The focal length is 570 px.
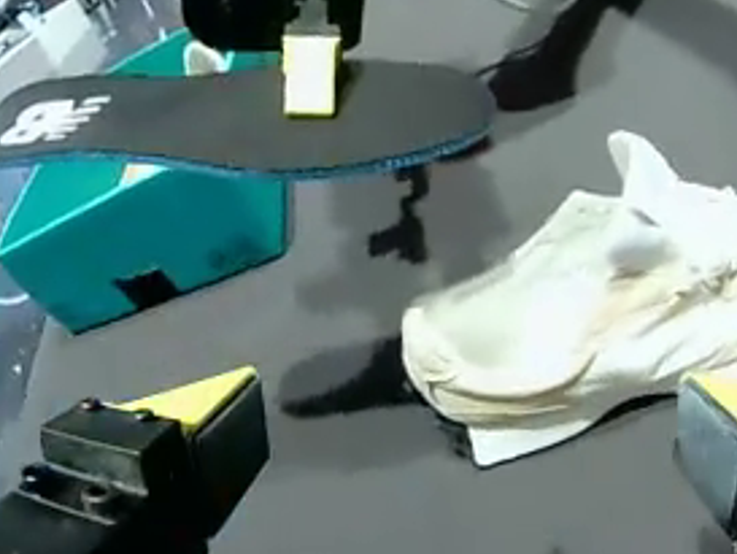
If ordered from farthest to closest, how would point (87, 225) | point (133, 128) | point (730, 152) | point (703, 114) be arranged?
point (87, 225), point (703, 114), point (730, 152), point (133, 128)

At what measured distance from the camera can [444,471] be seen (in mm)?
358

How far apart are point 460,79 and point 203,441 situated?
0.228m

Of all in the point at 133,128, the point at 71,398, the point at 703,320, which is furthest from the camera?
the point at 71,398

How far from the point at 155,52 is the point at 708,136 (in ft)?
2.307

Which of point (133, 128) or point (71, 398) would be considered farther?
point (71, 398)

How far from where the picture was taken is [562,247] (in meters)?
0.302

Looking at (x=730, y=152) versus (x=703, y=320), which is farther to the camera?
(x=730, y=152)

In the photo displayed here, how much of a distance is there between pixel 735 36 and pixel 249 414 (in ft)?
2.026

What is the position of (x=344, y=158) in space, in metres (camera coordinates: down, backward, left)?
(-0.046, -0.223, 0.010)

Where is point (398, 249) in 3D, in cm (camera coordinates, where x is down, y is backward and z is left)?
(-2.3, -49.6, -2.6)

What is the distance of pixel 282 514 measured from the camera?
38.4 centimetres

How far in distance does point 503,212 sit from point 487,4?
1.361 feet

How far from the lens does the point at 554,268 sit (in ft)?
0.979

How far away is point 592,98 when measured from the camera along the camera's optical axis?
0.512m

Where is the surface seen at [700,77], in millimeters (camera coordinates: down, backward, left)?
(-191, -467, -323)

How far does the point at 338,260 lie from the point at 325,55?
28.6 cm

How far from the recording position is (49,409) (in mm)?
557

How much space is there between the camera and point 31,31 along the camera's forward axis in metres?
4.536

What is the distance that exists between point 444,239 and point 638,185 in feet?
0.829

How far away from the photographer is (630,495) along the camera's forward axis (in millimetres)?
295

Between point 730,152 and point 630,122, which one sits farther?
point 630,122

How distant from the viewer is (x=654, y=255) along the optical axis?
0.249m
